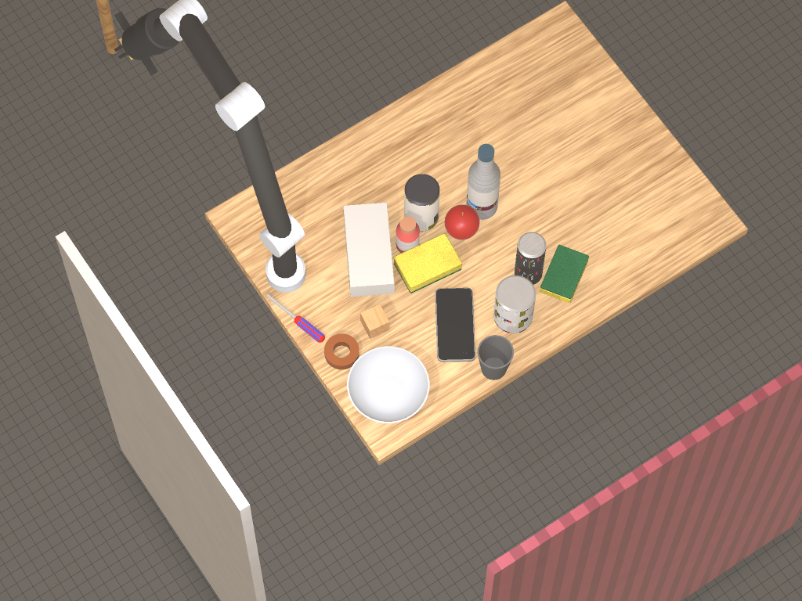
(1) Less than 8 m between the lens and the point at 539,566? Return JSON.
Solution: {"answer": true}
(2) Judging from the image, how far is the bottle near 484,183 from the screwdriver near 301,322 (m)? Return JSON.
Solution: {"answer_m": 0.43}
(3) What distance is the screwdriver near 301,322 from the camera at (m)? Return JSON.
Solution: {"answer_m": 4.46}
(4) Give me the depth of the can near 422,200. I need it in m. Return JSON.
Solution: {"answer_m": 4.44}
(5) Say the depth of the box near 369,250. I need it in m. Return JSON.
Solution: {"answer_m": 4.48}
